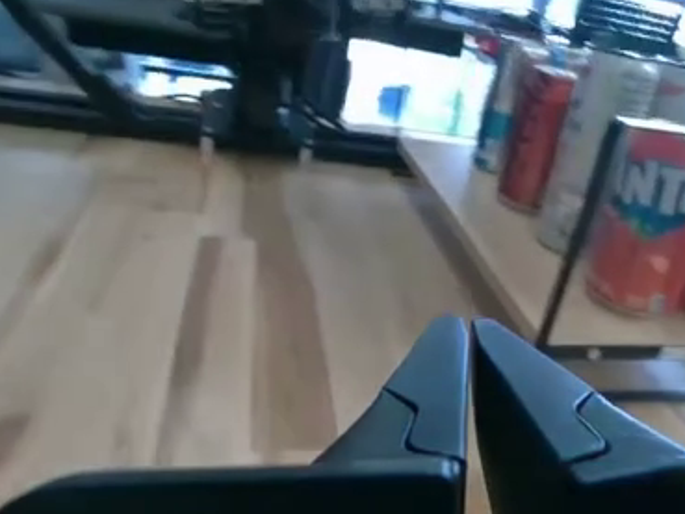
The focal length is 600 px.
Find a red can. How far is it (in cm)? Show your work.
Location: (542, 106)
Edges: (515, 206), (552, 68)
Span in pixels = sqrt((552 - 515)**2 + (206 - 68)**2) = 143 px
True span ~ 12.3 cm
Depth = focal length * true span / span in pixels = 600 * 12.3 / 143 = 51.6 cm
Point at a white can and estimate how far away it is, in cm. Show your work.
Location: (620, 77)
Edges: (562, 249), (628, 51)
Span in pixels = sqrt((628 - 562)**2 + (249 - 51)**2) = 209 px
True span ~ 15.2 cm
Depth = focal length * true span / span in pixels = 600 * 15.2 / 209 = 43.6 cm
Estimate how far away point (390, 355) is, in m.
0.387
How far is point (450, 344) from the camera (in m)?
0.088
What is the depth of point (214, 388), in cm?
32.6
